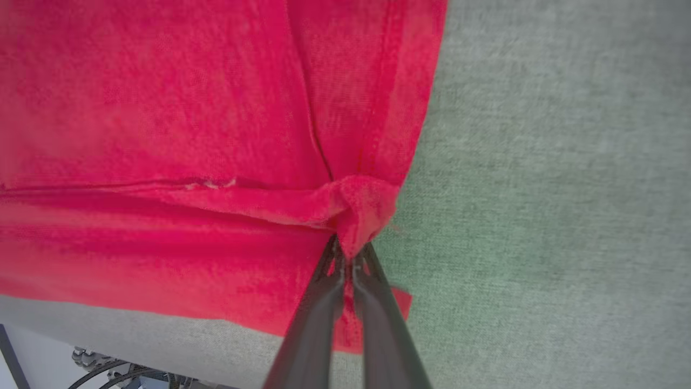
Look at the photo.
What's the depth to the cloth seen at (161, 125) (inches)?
3.9
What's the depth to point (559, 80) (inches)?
3.1
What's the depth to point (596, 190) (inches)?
3.4
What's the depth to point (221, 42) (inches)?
3.4
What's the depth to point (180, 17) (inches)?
3.4
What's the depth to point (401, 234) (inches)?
4.0
